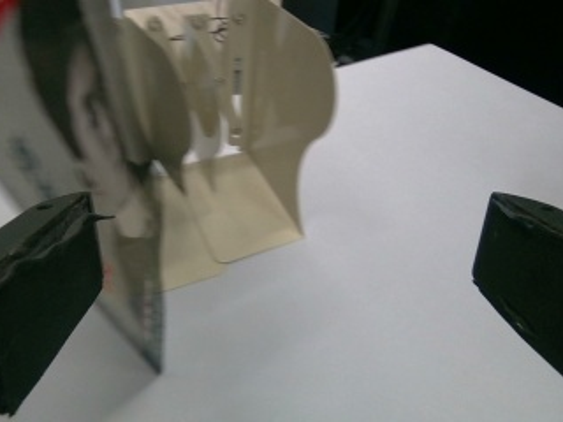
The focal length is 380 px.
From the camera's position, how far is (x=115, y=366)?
0.841 ft

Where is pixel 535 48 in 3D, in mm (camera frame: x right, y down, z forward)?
(869, -558, 1340)

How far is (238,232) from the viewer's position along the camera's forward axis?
350 millimetres

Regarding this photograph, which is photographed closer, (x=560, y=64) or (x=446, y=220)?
(x=446, y=220)

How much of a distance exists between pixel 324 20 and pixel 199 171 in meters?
1.80

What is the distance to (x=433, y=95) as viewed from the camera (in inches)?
22.39

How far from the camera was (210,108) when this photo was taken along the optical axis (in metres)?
0.36

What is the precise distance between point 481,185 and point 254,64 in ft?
0.93

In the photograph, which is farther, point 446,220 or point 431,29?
point 431,29

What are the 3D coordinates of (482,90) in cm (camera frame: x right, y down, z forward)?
(30.8, -18.5, 59.6)

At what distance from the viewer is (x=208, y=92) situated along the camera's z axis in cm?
35.4

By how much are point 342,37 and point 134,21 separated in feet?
6.25

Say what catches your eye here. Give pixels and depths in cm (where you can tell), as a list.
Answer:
- magazine (80, 166)
- cream rack (261, 132): 37.8 cm

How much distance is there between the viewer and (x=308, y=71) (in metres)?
0.27

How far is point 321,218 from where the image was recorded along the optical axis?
0.37 m

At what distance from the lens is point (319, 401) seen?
25.7cm

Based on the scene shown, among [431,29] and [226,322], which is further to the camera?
[431,29]

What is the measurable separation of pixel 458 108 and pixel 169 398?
0.52 metres
